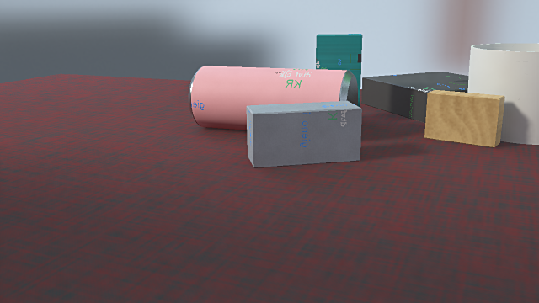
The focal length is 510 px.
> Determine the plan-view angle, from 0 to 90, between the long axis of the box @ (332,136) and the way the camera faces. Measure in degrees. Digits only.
80
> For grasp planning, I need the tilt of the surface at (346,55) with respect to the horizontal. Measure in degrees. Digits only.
90
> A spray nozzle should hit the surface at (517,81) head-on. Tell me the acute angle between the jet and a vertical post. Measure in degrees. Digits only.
88
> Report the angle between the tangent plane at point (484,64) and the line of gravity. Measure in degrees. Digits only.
1
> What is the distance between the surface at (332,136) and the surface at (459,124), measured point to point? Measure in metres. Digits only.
0.112
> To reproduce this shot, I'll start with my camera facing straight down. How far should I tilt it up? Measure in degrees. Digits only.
74
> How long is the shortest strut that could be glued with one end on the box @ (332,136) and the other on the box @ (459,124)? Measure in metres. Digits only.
0.073
